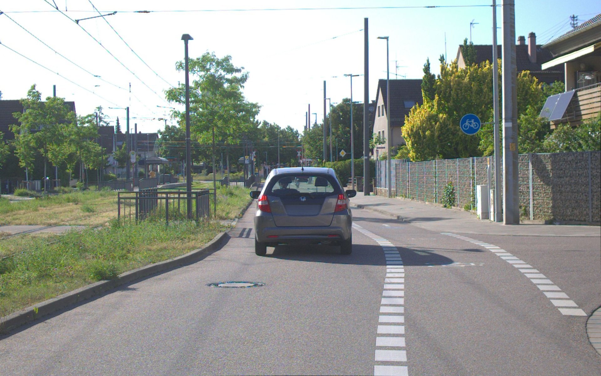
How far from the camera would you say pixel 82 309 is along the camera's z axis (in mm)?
11542

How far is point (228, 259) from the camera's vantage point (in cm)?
1783

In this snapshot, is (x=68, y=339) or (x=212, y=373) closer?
(x=212, y=373)

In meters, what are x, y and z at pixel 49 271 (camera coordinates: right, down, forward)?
(-3.31, 1.15, 14.27)

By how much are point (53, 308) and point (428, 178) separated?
3966cm

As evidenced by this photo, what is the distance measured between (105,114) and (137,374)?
65187 mm

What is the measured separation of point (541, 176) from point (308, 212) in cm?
1399

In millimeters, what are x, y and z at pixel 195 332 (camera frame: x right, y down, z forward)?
(-953, 1362, 9932)

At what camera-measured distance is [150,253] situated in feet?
58.4

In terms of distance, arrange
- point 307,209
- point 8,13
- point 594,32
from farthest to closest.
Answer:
point 594,32 > point 8,13 > point 307,209

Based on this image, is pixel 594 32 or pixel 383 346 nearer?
pixel 383 346

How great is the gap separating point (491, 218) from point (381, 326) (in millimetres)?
22815

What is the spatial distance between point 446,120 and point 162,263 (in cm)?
4083

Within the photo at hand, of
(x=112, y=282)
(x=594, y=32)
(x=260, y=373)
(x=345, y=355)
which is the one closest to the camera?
(x=260, y=373)

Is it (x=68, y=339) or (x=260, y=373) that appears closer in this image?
(x=260, y=373)

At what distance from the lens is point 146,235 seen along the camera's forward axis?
20.4m

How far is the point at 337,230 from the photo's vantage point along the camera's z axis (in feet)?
56.4

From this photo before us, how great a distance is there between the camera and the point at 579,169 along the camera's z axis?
27.8 metres

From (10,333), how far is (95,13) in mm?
20543

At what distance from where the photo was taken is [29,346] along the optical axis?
9.14 m

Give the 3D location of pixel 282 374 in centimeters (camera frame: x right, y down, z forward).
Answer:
(-12, 141, 800)

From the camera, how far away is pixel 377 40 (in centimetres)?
6677

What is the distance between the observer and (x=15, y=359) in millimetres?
8501
